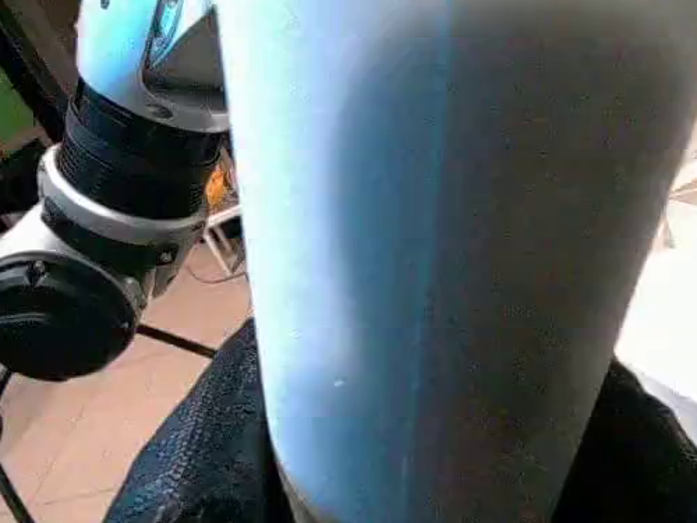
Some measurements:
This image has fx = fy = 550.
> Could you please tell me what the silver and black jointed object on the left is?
Part of a robot arm
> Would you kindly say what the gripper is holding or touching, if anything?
A large, pale, rounded object is right in front of the camera, but it isn't clear whether the gripper is touching it.
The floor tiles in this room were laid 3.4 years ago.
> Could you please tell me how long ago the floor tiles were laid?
3.4 years ago
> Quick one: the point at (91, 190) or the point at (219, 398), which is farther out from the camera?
The point at (91, 190).
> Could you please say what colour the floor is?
Pinkish beige
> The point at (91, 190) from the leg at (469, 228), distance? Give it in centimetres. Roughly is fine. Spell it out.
Twenty-two centimetres.
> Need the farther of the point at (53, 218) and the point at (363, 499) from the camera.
The point at (53, 218).
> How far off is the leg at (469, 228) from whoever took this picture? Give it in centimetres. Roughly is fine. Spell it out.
Four centimetres.
